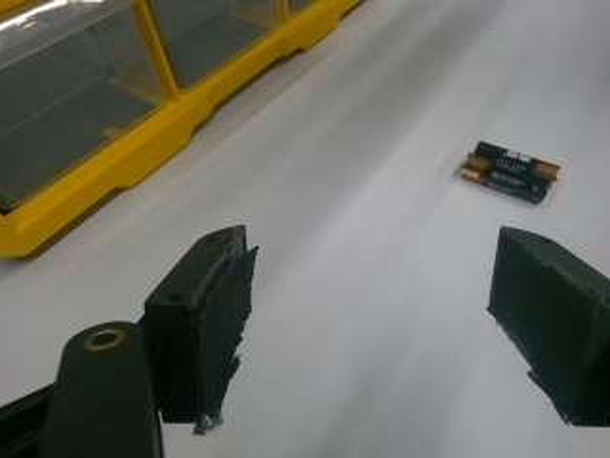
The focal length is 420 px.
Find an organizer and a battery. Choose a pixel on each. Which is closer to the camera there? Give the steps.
Organizer: pixel (79, 83), depth ≈ 21.3 cm
Battery: pixel (500, 166), depth ≈ 24.7 cm
Comparison: 21.3 < 24.7
Closer: organizer
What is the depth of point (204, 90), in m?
0.28
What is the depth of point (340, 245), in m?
0.23
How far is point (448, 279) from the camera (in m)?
0.21
